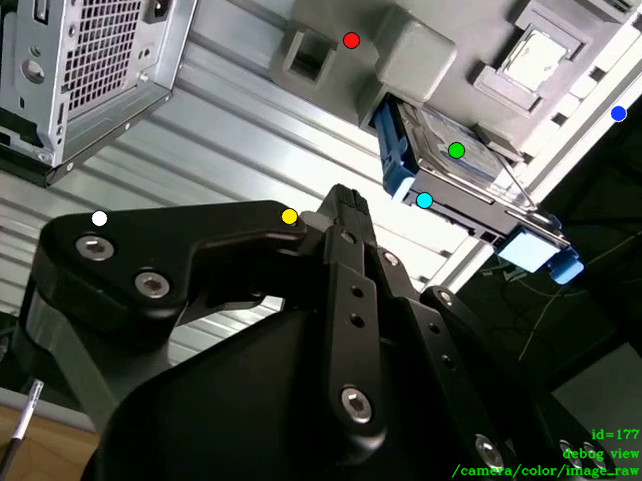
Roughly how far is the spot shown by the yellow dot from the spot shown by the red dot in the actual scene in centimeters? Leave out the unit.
23.5
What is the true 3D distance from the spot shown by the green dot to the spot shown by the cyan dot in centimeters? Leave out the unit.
6.5
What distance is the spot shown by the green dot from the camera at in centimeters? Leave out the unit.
25.0
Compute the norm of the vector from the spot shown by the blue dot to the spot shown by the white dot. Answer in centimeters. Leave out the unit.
39.5
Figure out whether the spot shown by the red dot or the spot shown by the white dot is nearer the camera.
spot shown by the white dot
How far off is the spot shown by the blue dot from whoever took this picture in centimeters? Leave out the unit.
32.5
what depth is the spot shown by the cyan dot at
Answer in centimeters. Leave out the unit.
20.6
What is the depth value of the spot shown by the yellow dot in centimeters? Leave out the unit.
12.1
